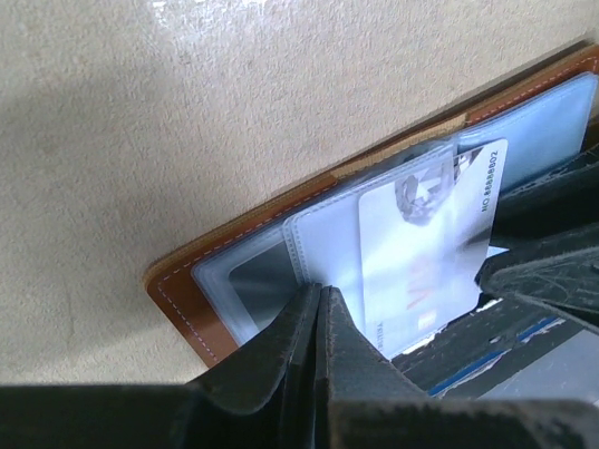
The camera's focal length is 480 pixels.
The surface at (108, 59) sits 9.0 cm from the camera.
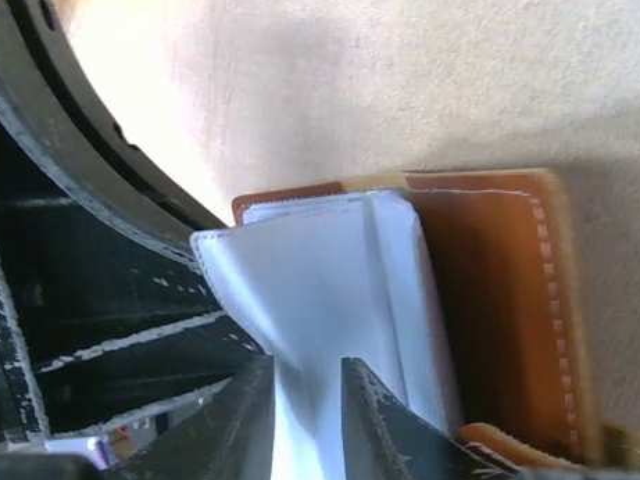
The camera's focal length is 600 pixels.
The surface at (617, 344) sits 12.1 cm from the camera.
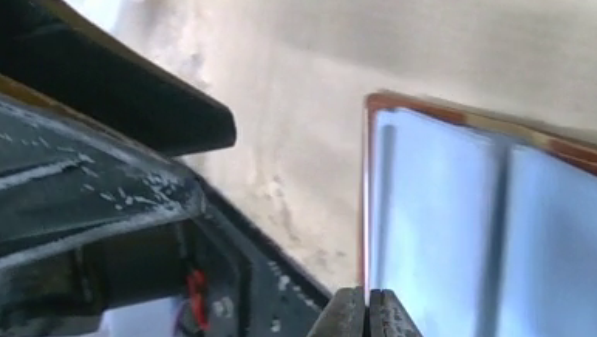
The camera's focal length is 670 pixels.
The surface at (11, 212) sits 20.0 cm from the camera.
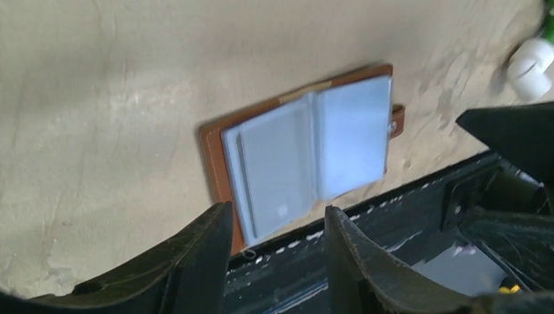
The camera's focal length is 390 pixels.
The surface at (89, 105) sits 19.1 cm from the camera.
